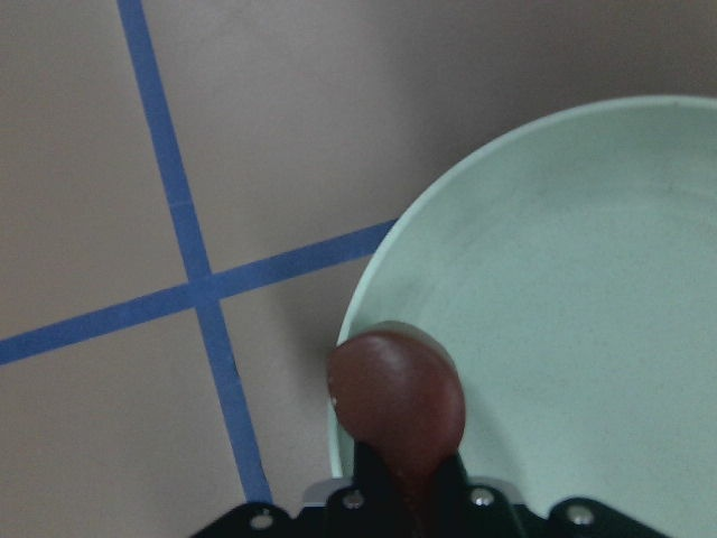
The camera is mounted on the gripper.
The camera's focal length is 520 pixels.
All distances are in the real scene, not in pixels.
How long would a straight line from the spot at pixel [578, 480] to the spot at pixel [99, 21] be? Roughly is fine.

Around 26 cm

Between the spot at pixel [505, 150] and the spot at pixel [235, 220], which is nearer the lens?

The spot at pixel [505, 150]

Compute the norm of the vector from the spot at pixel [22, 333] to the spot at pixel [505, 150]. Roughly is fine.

Around 20 cm

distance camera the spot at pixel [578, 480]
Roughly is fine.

Around 18 cm

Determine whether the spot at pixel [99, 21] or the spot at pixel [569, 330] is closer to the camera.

The spot at pixel [569, 330]

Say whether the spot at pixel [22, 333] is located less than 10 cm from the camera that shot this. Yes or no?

No

